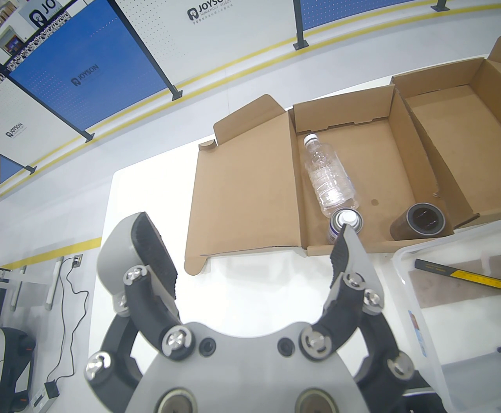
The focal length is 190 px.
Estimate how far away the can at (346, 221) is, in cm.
26.1
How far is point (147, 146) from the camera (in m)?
1.997
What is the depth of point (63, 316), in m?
1.391
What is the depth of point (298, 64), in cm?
173.9
